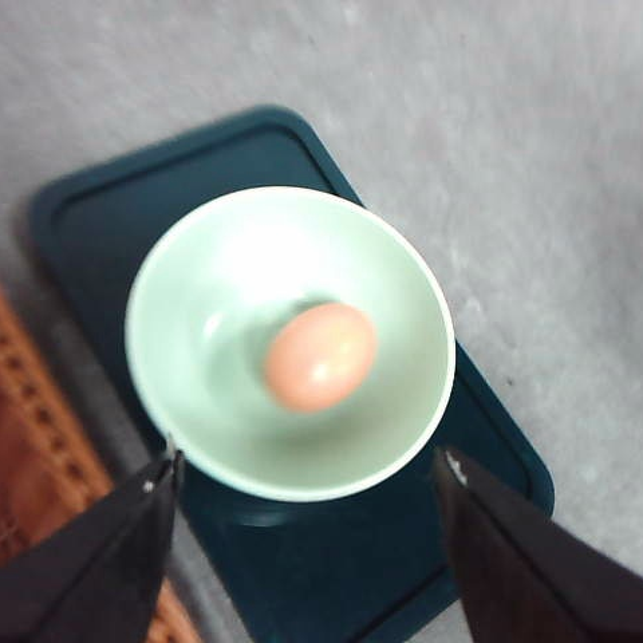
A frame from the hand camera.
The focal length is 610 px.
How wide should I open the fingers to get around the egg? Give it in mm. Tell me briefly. 58 millimeters or so.
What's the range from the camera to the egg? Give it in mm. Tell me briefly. About 277 millimeters.
